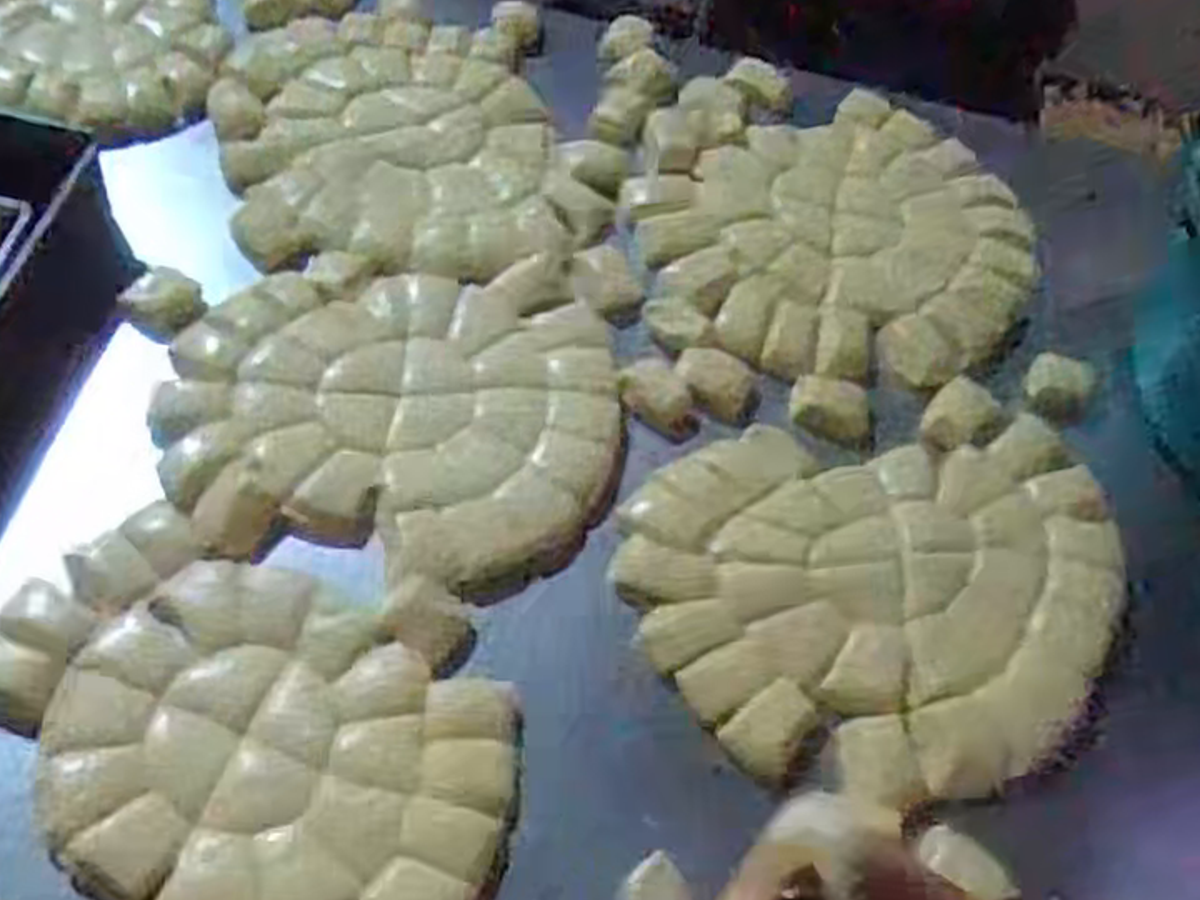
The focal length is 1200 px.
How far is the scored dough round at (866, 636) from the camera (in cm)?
61.5
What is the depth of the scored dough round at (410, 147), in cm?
75.3
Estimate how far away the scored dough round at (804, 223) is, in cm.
72.7
